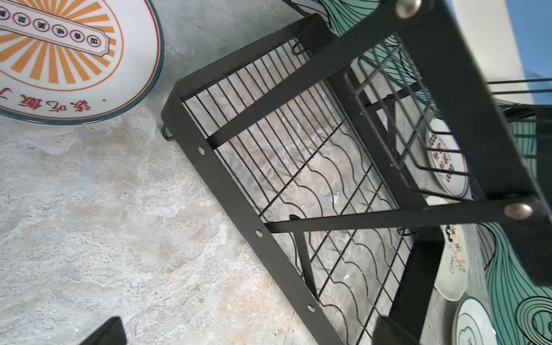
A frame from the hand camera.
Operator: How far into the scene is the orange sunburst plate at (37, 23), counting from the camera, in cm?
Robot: 22.4 centimeters
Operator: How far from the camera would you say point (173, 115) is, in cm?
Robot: 24.4 centimeters
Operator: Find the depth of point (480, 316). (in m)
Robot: 0.612 meters
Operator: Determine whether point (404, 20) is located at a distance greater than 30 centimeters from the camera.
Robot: no
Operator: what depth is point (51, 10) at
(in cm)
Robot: 23.4 centimeters
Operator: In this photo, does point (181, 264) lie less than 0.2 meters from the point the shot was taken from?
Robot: no
